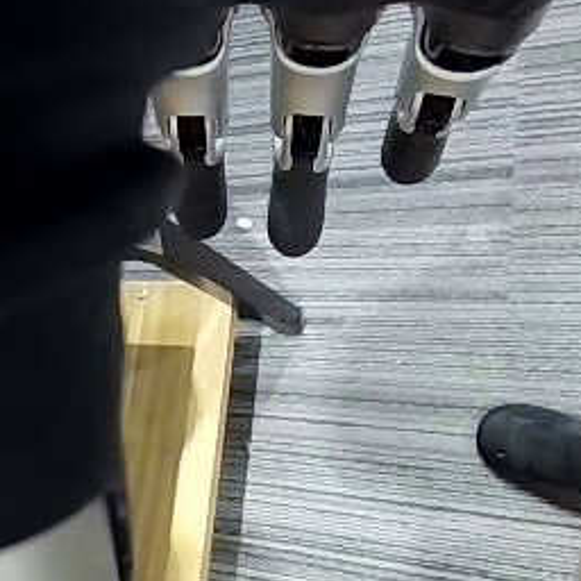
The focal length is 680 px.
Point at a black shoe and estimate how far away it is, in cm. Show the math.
Location: (550, 452)
Opposite edges: (528, 491), (554, 411)
Size in the image = √((554 − 528)² + (491 − 411)²) = 84 px
True size ≈ 6.4 cm
Distance from the camera = focal length × true size / size in the image = 680 × 6.4 / 84 = 51.8 cm
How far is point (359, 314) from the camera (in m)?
0.618
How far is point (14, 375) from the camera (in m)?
0.051
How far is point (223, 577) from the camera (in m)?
0.608
